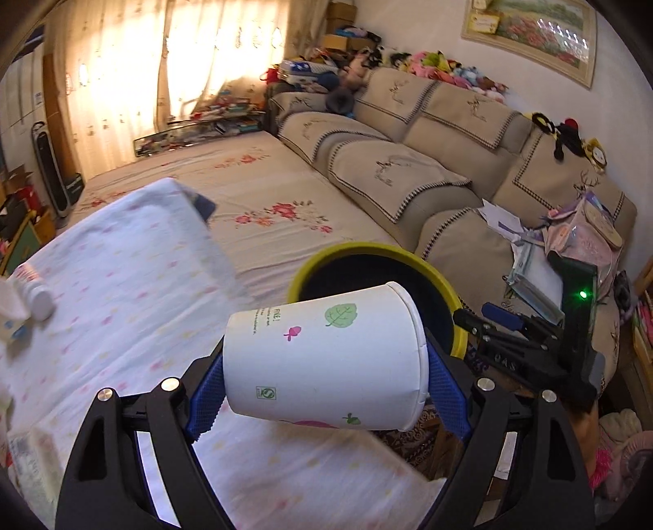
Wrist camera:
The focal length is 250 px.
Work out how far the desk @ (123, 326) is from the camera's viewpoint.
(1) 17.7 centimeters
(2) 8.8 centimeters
1
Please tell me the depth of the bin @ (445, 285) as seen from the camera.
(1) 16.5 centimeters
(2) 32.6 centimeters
2
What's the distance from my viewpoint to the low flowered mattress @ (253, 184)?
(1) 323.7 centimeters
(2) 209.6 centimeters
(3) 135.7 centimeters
3
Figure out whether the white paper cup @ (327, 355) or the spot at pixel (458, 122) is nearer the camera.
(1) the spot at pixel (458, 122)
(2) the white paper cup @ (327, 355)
2
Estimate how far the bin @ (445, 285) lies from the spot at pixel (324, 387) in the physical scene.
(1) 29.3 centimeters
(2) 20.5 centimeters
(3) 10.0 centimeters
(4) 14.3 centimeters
1
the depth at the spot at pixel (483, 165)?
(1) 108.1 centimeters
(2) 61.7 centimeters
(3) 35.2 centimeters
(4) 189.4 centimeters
1
